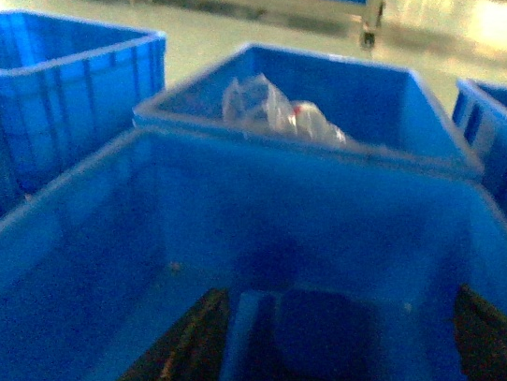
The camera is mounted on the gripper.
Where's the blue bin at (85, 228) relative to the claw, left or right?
left
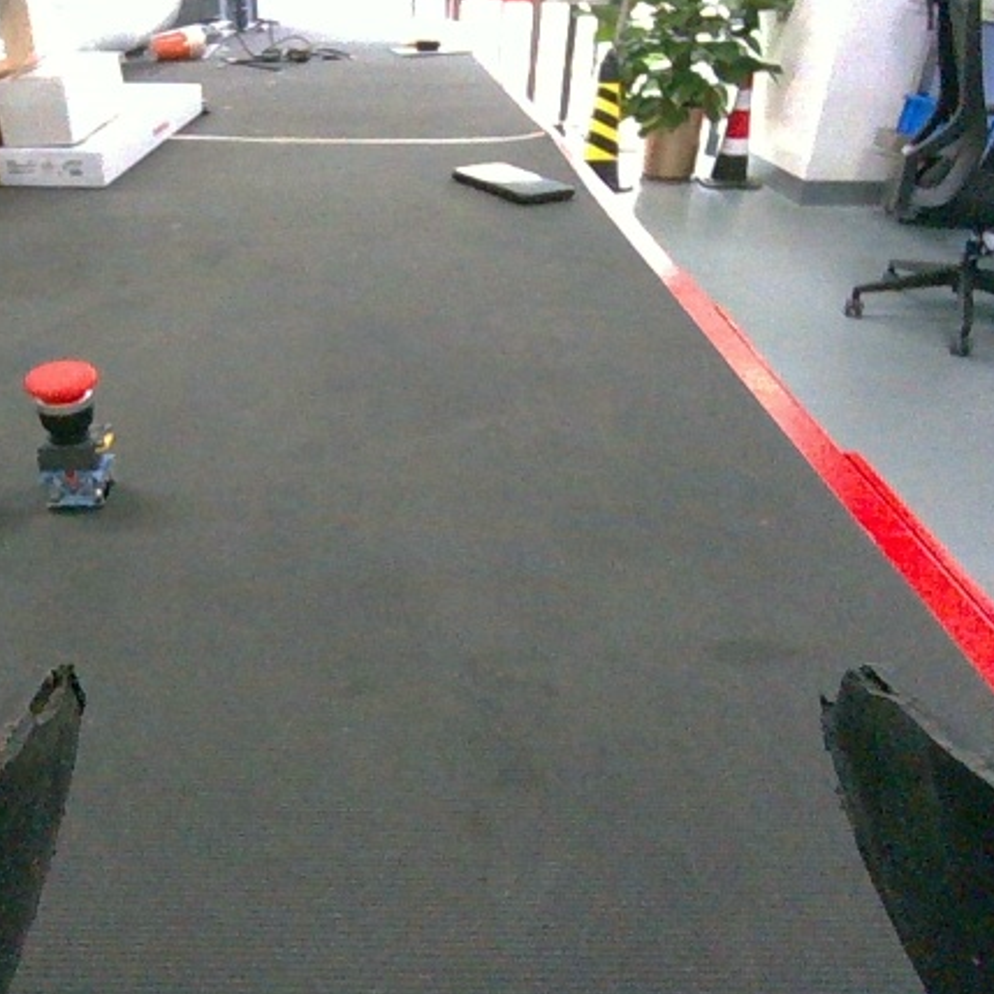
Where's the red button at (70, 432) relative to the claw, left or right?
left
